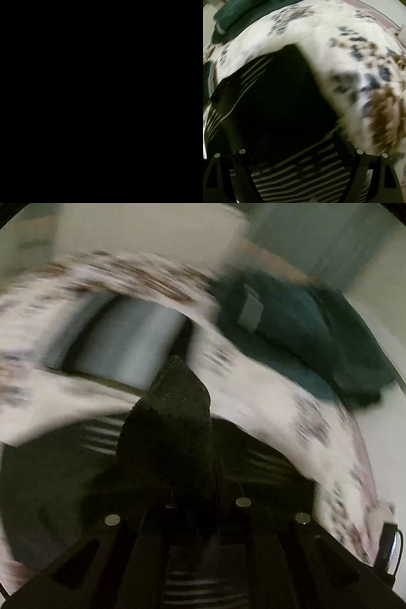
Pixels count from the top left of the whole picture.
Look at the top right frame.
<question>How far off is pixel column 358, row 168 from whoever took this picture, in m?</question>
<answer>0.047</answer>
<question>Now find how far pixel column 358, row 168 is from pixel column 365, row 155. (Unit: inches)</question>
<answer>0.8</answer>
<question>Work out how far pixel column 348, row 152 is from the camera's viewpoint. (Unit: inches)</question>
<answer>2.7</answer>
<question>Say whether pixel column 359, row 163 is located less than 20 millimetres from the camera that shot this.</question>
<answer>No.</answer>
